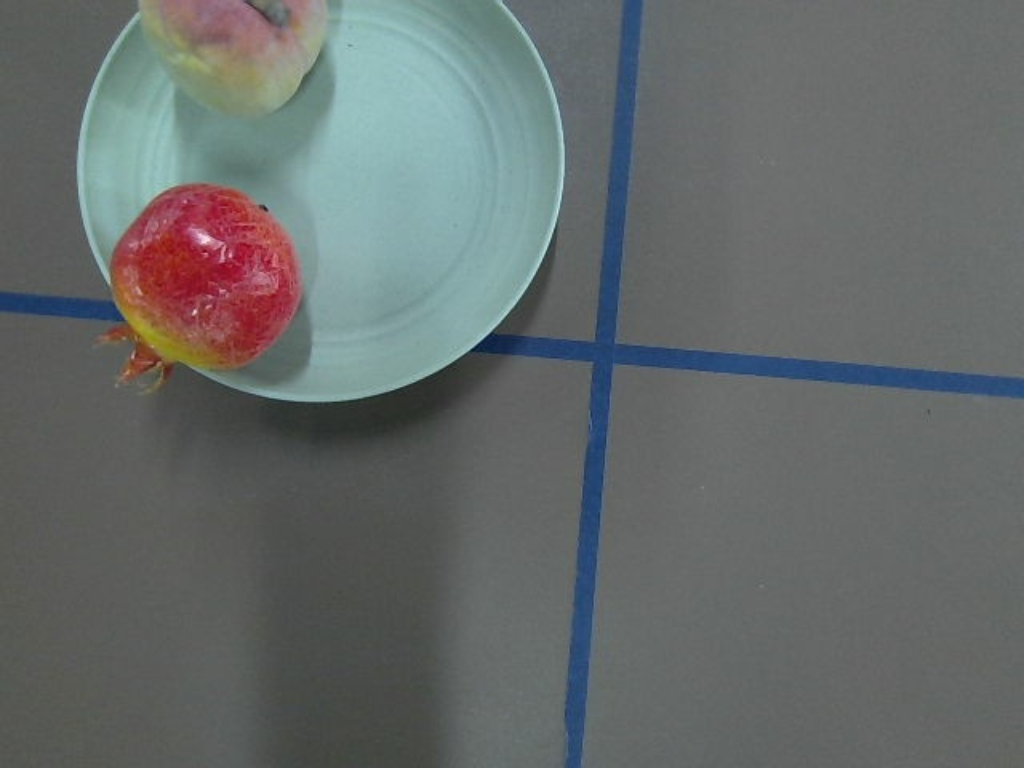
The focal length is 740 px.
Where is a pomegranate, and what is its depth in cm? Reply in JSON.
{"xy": [204, 268], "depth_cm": 29.9}
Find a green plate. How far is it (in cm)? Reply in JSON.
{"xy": [410, 167], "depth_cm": 37.6}
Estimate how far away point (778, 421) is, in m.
0.377
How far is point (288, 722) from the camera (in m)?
0.365
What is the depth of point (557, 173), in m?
0.355
